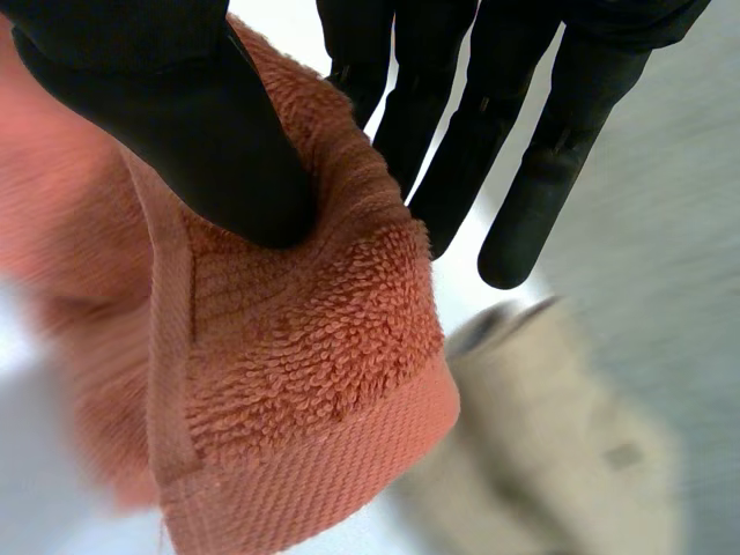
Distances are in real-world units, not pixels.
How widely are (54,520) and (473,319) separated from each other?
38.3 cm

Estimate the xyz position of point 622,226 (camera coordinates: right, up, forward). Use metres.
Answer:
(0.321, 0.060, 0.566)

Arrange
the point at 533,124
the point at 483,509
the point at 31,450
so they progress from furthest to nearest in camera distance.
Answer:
the point at 533,124
the point at 483,509
the point at 31,450

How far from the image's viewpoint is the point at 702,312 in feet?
1.823

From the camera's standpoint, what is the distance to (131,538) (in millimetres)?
203

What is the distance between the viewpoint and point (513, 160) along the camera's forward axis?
0.602 meters

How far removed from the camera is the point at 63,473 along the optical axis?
0.197 m

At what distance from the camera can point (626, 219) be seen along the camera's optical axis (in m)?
0.561

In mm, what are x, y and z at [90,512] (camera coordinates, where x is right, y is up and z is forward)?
(-120, -105, 197)

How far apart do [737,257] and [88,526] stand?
2.120 ft

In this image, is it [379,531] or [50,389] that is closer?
[50,389]

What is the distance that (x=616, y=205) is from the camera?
1.839 feet

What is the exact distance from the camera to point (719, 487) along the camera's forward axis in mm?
623

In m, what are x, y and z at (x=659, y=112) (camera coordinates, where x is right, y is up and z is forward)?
(0.328, 0.180, 0.505)

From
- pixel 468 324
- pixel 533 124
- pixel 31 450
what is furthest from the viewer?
pixel 533 124

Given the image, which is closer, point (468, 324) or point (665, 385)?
point (468, 324)

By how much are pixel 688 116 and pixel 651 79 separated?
57mm

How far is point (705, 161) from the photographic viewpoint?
500 mm

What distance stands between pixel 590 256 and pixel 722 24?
276 mm

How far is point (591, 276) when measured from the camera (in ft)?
1.997

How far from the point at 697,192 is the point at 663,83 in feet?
0.422

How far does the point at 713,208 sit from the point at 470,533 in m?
0.473

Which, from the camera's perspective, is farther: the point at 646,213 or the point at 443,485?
the point at 646,213
